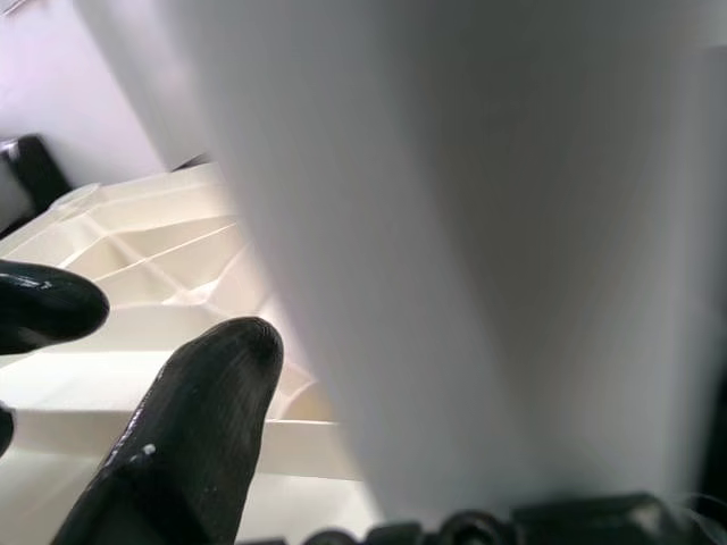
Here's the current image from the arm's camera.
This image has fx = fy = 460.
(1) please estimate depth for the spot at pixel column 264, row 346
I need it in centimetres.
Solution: Approx. 8.6 centimetres
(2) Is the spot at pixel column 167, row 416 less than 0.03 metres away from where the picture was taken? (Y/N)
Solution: N
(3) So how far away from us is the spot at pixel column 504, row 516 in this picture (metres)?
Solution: Approx. 0.082 metres
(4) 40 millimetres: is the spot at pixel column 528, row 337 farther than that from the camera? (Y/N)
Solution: Y
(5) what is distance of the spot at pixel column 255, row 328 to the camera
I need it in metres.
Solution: Approx. 0.089 metres
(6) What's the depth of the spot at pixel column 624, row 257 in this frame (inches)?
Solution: Approx. 3.2 inches
